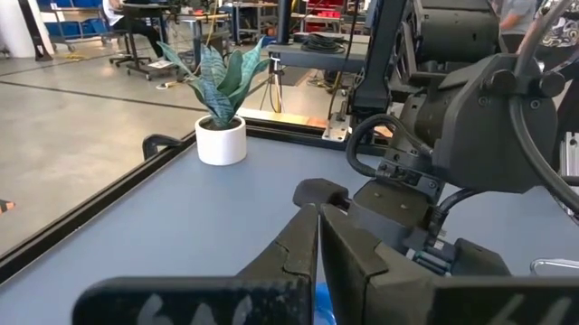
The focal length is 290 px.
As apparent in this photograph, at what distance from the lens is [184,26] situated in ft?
15.184

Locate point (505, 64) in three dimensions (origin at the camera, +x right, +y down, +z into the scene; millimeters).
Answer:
(121, -57, 164)

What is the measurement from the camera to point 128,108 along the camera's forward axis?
337.2 cm

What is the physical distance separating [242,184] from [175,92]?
3.828m

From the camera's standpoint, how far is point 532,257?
40.2cm

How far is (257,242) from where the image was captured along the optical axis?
0.412 meters

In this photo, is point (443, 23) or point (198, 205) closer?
point (443, 23)

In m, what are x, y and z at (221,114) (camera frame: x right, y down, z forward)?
(-0.136, -0.099, 0.565)

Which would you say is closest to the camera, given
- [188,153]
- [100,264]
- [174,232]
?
[100,264]

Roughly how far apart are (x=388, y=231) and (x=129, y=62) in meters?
5.633

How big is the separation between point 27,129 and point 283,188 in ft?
11.262

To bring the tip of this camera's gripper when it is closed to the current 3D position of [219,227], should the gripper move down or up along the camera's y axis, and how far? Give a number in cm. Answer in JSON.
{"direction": "down", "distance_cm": 7.3}

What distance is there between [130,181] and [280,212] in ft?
0.892

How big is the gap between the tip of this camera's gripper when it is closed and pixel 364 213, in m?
0.112

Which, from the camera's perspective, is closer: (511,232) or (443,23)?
(443,23)

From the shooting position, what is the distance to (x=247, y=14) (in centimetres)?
477.1

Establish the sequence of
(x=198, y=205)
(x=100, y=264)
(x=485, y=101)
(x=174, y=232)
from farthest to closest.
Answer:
(x=198, y=205)
(x=174, y=232)
(x=100, y=264)
(x=485, y=101)

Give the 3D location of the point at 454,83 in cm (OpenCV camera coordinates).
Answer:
(10.7, -5.4, 19.1)

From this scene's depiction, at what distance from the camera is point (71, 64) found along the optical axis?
5.077 m

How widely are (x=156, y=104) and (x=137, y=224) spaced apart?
349.0 centimetres

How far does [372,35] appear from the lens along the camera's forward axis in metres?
0.489

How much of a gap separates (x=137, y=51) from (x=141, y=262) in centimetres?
549.1

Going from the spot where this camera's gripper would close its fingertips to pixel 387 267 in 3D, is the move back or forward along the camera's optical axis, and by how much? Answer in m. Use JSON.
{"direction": "back", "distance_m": 0.048}

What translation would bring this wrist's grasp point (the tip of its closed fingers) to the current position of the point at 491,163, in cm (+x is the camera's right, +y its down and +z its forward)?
(10.3, -2.0, 5.5)

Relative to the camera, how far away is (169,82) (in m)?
4.273

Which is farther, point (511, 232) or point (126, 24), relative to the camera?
point (126, 24)

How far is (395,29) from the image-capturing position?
0.467m
